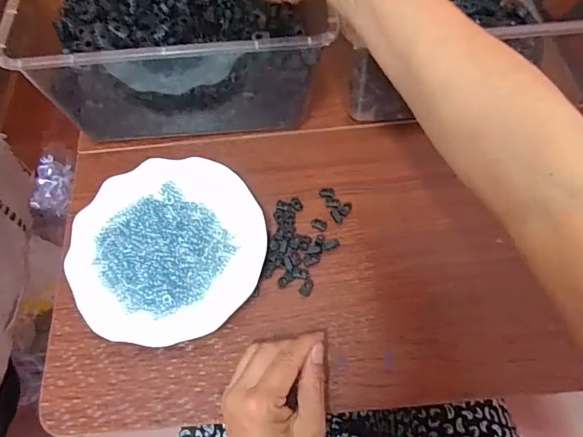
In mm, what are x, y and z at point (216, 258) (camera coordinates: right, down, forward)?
(-73, 38, 409)

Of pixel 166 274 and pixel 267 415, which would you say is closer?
pixel 267 415

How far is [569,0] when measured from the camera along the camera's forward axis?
1.848 ft

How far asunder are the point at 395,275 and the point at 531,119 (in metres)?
0.203

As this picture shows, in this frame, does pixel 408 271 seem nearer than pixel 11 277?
Yes

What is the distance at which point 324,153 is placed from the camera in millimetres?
467

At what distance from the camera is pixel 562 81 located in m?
0.504

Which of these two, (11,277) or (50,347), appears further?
(11,277)

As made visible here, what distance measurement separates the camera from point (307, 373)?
13.56 inches

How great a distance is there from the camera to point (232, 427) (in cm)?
32.2

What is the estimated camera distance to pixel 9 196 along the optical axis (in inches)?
21.05

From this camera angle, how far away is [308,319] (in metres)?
0.406

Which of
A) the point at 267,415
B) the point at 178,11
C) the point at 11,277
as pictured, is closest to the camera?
the point at 267,415

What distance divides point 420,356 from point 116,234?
30.0cm

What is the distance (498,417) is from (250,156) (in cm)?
37.9

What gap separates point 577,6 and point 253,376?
1.957 ft

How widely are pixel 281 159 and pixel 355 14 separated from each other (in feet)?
0.609

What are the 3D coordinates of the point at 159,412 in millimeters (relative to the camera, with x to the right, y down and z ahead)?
(-114, 165, 369)

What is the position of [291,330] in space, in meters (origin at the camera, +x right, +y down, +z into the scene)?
(-0.001, 0.102, 0.404)

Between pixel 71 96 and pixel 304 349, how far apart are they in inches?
12.83

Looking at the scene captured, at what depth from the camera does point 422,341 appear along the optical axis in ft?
1.295

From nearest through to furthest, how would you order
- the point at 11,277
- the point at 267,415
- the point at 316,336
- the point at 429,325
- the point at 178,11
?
the point at 267,415 → the point at 316,336 → the point at 429,325 → the point at 178,11 → the point at 11,277

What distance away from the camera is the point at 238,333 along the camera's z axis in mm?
401
